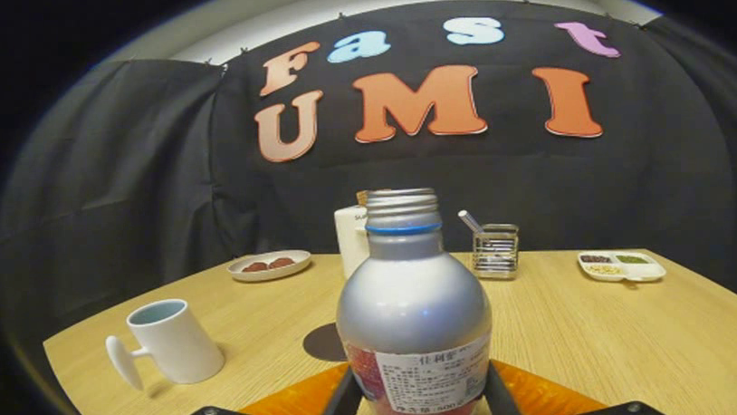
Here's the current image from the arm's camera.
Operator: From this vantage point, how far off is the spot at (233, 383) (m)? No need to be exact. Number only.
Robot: 0.22
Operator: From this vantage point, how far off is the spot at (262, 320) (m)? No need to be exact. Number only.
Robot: 0.38
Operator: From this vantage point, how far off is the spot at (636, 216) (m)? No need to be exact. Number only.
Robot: 0.58
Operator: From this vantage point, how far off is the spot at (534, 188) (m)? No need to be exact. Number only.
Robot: 0.69
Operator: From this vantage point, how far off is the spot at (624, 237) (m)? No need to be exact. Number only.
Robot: 0.60
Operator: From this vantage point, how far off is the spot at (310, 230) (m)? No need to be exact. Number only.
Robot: 0.96
